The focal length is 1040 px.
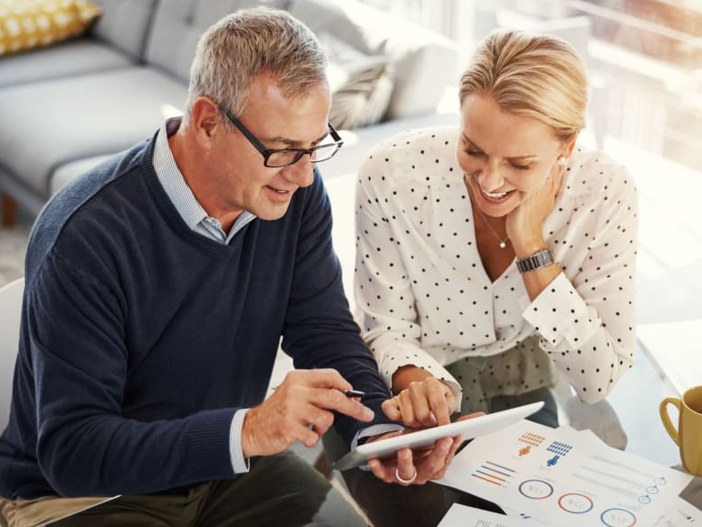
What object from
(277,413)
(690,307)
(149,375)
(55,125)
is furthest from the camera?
(55,125)

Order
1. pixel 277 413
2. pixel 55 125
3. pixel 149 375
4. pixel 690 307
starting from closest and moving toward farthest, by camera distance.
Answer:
pixel 277 413 → pixel 149 375 → pixel 690 307 → pixel 55 125

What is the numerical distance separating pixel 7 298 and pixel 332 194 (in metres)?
1.14

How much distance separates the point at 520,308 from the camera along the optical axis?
1678 millimetres

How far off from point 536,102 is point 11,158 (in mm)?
2338

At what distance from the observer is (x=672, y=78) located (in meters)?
3.47

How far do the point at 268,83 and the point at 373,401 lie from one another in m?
0.48

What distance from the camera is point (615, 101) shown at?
3.72m

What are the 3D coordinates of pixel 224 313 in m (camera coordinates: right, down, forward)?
(-0.19, 0.07, 1.53)

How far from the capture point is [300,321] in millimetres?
1649

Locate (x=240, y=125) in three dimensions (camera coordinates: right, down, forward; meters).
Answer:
(-0.15, -0.18, 1.37)

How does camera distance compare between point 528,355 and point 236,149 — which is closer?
point 236,149

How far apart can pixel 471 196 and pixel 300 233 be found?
0.93 ft

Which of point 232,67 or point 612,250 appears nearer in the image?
point 232,67

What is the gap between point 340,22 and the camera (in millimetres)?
3202

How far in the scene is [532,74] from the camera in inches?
58.3

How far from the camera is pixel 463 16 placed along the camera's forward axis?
402cm

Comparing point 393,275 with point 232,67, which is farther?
point 393,275

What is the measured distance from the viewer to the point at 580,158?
1653 mm

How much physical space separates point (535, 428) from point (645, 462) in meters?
0.16

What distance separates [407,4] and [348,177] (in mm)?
1711

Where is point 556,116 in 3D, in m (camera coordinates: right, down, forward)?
(0.30, -0.21, 1.49)

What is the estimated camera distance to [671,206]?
10.9ft
